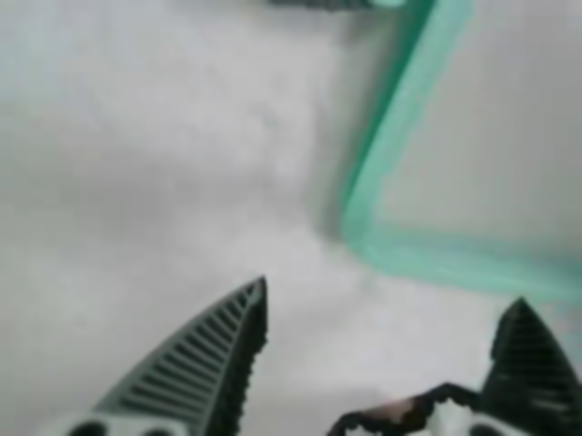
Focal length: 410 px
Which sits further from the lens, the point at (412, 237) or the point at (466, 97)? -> point at (412, 237)
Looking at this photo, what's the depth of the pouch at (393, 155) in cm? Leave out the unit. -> 17
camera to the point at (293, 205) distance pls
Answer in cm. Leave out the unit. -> 18
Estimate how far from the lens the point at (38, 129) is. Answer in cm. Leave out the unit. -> 16
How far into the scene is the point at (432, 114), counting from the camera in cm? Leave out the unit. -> 16
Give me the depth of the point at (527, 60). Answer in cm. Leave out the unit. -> 15
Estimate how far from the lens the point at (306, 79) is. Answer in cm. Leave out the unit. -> 15
